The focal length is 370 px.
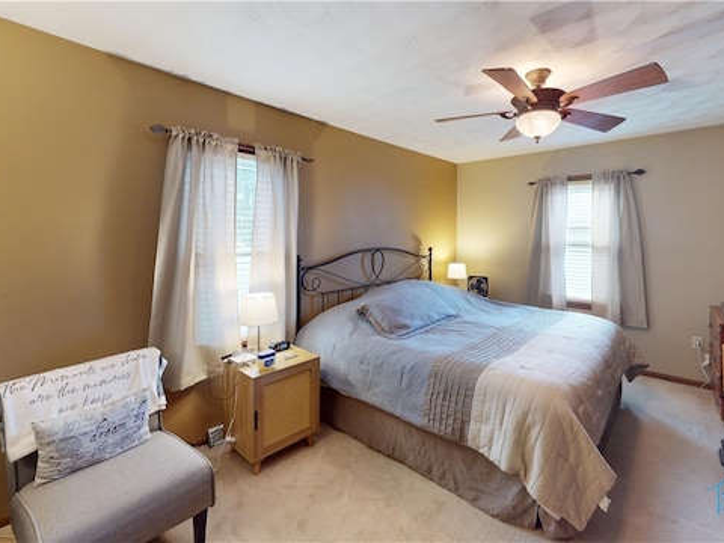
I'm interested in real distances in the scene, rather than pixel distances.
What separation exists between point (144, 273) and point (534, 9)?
2511 millimetres

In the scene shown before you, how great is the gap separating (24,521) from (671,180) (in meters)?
4.96

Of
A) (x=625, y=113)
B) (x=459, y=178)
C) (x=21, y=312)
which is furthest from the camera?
(x=459, y=178)

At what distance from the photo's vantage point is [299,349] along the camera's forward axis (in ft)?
9.00

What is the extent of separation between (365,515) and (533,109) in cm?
242

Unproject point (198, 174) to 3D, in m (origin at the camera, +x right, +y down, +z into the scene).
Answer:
(-1.01, -0.62, 2.42)

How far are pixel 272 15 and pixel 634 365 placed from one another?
335cm

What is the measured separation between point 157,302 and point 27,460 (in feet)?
2.94

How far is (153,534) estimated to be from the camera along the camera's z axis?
5.06ft

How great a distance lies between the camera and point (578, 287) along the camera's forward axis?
3.94 m

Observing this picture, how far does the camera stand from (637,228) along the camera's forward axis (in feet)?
11.4

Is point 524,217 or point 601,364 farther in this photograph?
point 524,217

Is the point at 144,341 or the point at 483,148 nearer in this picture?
the point at 144,341

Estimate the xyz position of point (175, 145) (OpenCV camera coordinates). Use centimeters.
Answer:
(-111, -77, 234)

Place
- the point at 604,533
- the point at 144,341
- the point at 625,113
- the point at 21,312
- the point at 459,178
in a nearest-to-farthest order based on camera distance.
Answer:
1. the point at 604,533
2. the point at 21,312
3. the point at 144,341
4. the point at 625,113
5. the point at 459,178

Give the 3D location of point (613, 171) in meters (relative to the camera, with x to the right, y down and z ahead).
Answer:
(2.63, -1.05, 3.60)

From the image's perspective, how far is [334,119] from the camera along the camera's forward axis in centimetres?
316

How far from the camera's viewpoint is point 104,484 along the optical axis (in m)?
1.58

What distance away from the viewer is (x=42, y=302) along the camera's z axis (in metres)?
2.05

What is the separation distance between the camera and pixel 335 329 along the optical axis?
2.79 metres

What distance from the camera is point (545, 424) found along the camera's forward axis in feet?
5.32

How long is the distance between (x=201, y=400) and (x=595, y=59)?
3231 millimetres

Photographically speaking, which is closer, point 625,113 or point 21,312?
point 21,312
